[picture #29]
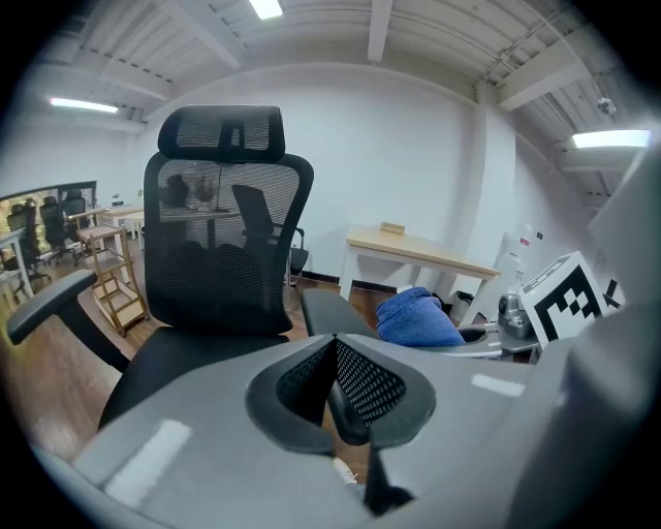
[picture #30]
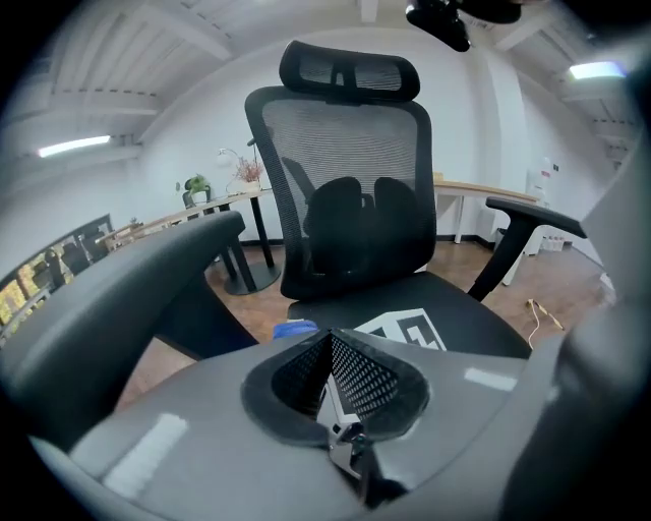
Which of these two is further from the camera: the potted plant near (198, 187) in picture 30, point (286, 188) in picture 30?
The potted plant near (198, 187) in picture 30.

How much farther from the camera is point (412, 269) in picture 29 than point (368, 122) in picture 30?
143 centimeters.

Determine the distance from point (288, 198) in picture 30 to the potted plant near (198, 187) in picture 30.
~89 centimeters.

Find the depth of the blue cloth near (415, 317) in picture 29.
~14 centimeters.

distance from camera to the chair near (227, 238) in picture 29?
~37 centimeters.

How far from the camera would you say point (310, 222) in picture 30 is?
~33 centimeters.

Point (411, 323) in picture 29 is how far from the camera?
~14 centimeters.

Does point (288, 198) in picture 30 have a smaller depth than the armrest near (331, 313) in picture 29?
No.

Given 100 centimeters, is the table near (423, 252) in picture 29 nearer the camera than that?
Yes.

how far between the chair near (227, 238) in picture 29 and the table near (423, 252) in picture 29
~85 centimeters.

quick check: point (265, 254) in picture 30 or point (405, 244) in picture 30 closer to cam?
Point (405, 244) in picture 30.

